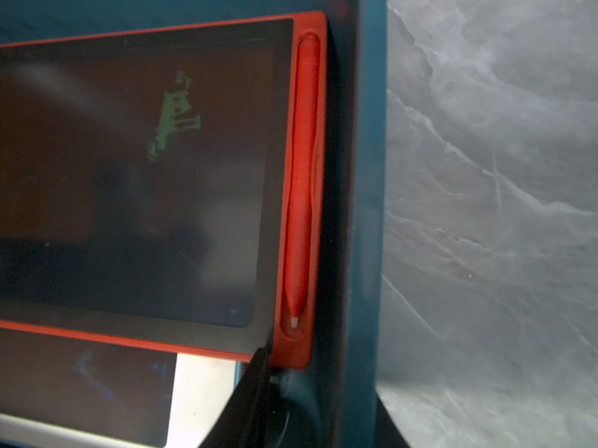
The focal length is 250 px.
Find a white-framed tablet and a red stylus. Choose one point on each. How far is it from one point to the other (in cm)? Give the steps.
White-framed tablet: pixel (194, 388), depth ≈ 10.2 cm
Red stylus: pixel (303, 155), depth ≈ 10.2 cm
Gap across the image ≈ 9.9 cm
Depth gap = 10.2 - 10.2 = 0.0 cm
Distance = √(gap across the image² + depth gap²) = √(9.9² + 0.0²) = 9.9 cm
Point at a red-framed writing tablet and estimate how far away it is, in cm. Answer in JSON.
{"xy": [108, 174], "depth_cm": 12.1}
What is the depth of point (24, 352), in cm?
11.8
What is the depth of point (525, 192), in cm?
12.4
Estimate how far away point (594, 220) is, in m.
0.118
